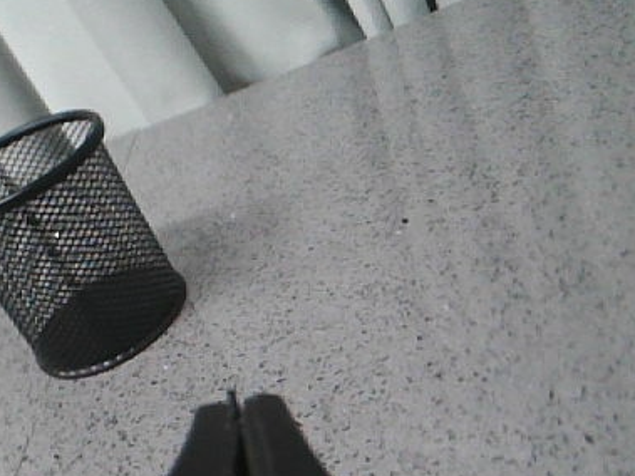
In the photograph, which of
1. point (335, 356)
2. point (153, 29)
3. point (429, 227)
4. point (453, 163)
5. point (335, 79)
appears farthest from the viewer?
point (153, 29)

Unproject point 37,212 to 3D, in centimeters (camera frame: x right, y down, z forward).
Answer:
(-11.6, -1.1, 33.3)

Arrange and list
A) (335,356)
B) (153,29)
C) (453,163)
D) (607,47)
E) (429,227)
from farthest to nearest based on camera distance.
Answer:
1. (153,29)
2. (607,47)
3. (453,163)
4. (429,227)
5. (335,356)

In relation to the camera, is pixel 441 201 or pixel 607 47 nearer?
pixel 441 201

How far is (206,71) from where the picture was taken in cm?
63.6

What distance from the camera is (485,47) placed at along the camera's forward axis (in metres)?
0.520

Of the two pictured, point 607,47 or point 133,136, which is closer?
point 607,47

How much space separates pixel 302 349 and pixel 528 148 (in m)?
0.154

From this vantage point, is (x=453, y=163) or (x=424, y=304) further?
(x=453, y=163)

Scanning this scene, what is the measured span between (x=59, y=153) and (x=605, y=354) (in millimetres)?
263

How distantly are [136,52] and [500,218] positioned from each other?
34.6cm

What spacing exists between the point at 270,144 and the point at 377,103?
70mm

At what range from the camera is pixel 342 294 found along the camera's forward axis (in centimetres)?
35.7

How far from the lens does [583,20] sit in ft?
1.641

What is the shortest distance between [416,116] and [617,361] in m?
0.230

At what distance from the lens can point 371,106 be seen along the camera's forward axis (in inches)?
19.91

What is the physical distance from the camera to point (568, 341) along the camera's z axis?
29.0 centimetres

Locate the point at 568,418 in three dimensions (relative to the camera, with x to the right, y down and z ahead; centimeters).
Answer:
(7.7, 5.6, 26.3)

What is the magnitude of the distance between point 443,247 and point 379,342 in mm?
61

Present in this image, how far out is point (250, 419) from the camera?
0.340ft

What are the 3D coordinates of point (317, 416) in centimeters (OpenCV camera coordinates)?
(0.0, 6.5, 30.0)

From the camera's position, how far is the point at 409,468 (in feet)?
0.875

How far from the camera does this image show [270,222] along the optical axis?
43.2 centimetres
